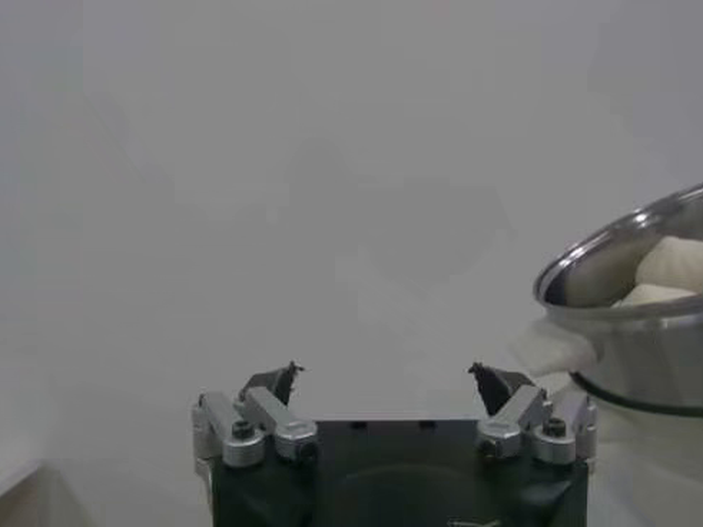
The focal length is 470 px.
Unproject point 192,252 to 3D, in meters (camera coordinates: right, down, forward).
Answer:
(-0.193, -0.013, 0.577)

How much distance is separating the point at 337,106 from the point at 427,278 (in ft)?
0.77

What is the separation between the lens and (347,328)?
58.7cm

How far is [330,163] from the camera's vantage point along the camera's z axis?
568 mm

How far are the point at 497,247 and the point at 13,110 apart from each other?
604 mm

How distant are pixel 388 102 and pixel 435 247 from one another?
18.3 cm

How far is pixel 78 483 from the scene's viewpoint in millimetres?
609

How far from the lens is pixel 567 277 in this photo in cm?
41.8

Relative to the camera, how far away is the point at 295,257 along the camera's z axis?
578 millimetres

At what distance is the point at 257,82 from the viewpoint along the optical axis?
1.835 feet

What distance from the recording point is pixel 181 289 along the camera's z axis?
582 millimetres

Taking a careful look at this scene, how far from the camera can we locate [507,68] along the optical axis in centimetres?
56.5

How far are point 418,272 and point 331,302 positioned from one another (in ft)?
0.37

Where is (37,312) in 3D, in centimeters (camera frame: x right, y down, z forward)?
(-38.9, 6.1, 58.6)
